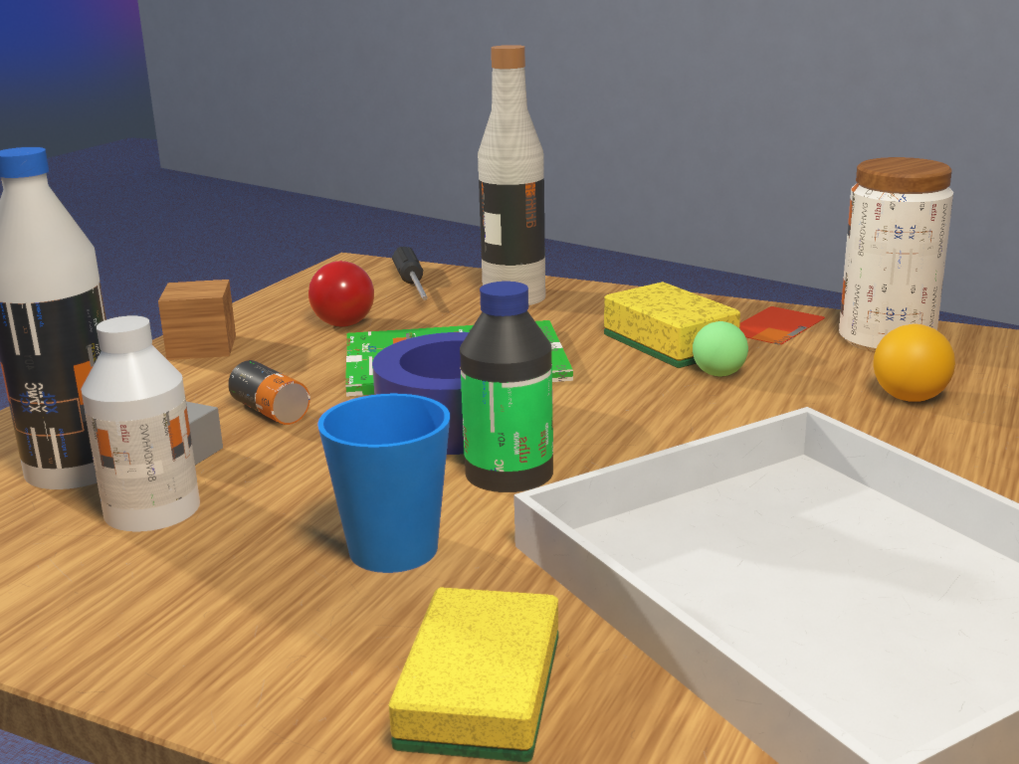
distance from camera to the ball at 719,348? No need to be exact. Tell me briefly. -> 89 cm, roughly.
Could you work out the distance between the spot at 413,433 and the spot at 829,402? No need to be exact. Answer in a sentence. -> They're about 34 cm apart.
Which one is farther, camera-wise: the jar at 895,248 or the screwdriver at 409,268? Answer in a sentence. -> The farther one is the screwdriver.
Camera distance of the card at 777,324? No need to be exact. Answer in a sentence. -> That's 102 cm.
How far does the spot at 829,402 lie from the point of view of this shot? No need to be exact. Answer in a sentence. -> It's roughly 86 cm from the lens.
Tell me how far into the scene the spot at 545,39 sits, measured from the camera. No need to be exact. Answer in a sentence. -> I'd estimate 424 cm.
Length of the straight line joining the card at 777,324 and the spot at 92,411? No need to be exact. Tell me briefly. -> About 59 cm, straight-line.
